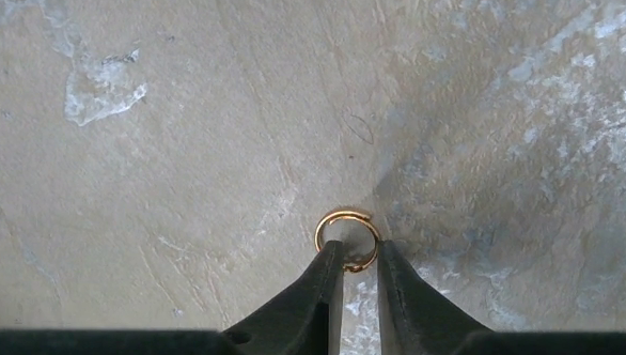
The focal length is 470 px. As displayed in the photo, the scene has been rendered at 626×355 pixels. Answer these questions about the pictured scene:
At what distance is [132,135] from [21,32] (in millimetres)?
47

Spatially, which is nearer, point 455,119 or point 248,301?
point 455,119

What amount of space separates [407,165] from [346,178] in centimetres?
2.0

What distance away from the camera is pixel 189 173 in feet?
0.531

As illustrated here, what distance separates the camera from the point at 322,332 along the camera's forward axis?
8.1 centimetres

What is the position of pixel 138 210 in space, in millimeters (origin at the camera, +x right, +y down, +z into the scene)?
(-62, 12, 173)

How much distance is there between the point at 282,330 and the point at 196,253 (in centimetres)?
10.1

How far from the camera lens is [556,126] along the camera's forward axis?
4.84 inches

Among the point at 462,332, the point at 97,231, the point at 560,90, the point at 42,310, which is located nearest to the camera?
the point at 462,332

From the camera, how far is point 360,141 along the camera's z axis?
0.141 m

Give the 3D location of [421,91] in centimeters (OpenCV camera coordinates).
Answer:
(3.1, -2.4, 13.1)

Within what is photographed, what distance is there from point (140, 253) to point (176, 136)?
0.165ft

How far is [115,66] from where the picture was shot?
0.157 meters

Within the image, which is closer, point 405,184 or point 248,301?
point 405,184

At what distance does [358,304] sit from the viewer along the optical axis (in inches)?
6.26

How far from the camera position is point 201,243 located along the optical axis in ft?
0.556

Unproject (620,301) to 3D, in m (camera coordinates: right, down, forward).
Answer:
(0.095, 0.038, 0.132)

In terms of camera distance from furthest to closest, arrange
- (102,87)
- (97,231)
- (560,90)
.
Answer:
(97,231)
(102,87)
(560,90)

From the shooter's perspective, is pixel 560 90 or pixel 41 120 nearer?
pixel 560 90

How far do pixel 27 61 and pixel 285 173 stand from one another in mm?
94

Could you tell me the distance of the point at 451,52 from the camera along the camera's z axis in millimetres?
126

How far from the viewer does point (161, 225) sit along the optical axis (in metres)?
0.172
